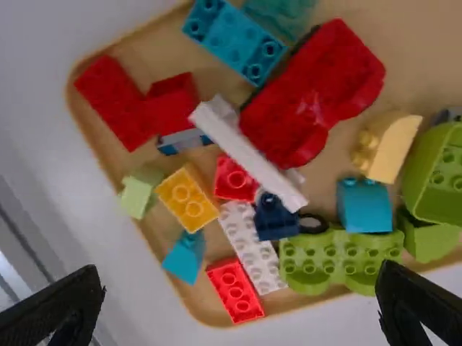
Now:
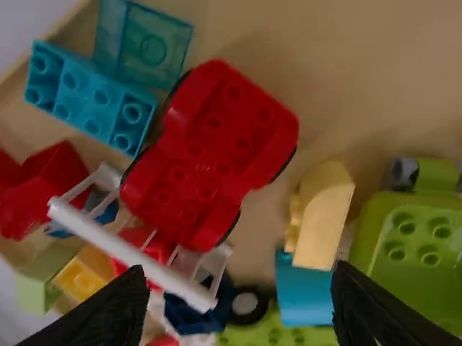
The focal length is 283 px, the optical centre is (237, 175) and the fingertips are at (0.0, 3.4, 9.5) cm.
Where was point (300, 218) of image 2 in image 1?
[378, 141]
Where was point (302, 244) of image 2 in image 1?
[377, 161]
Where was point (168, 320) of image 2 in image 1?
[254, 226]
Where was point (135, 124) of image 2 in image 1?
[270, 57]
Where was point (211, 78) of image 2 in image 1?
[336, 30]
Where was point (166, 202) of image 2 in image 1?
[277, 123]
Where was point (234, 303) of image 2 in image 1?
[303, 220]
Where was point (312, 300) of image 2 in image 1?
[373, 212]
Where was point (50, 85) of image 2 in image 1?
[206, 22]
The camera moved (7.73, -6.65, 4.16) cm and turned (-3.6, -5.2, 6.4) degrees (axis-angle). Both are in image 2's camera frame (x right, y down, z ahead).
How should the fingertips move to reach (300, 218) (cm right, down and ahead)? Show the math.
Match in image 1: (378, 141)
Lens distortion: small
With the camera's turn undone = (378, 141) rotated by (3.6, 5.2, -6.4) degrees = (407, 103)
Shift in y = 103 - 218 = -115 px
Pixels from centre = 103 - 175 = -72 px
Depth = (focal length × move down - pixels from centre × move ahead) / shift = (283 × (-6.65) - (-72) × 4.16) / (-115) = (-1881.95 - (-299.52)) / (-115) = -1582.43 / (-115) = 13.8 cm
Right of the camera = (x - centre x) × depth / focal length = (300 - 237) × 13.8 / 283 = 3.1 cm
Down from the camera = (y - centre y) × depth / focal length = (218 - 175) × 13.8 / 283 = 2.1 cm
Offset = (right, down, depth) - fingertips = (3.1, 2.1, 13.8) - (0.0, 3.4, 9.5) = (3.1, -1.3, 4.3) cm
Would closing now pinch that exact spot? no
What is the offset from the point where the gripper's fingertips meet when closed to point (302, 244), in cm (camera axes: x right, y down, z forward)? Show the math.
Match in image 1: (377, 161)
Lens distortion: small
With the camera's turn undone = (377, 161) rotated by (3.6, 5.2, -6.4) degrees = (408, 124)
Shift in y = 124 - 244 = -120 px
Pixels from centre = 124 - 175 = -51 px
Depth = (focal length × move down - pixels from centre × move ahead) / shift = (283 × (-6.65) - (-51) × 4.16) / (-120) = (-1881.95 - (-212.16)) / (-120) = -1669.79 / (-120) = 13.9 cm
Right of the camera = (x - centre x) × depth / focal length = (302 - 237) × 13.9 / 283 = 3.2 cm
Down from the camera = (y - centre y) × depth / focal length = (244 - 175) × 13.9 / 283 = 3.4 cm
Offset = (right, down, depth) - fingertips = (3.2, 3.4, 13.9) - (0.0, 3.4, 9.5) = (3.2, 0.0, 4.4) cm
Would closing now pinch that exact spot? no
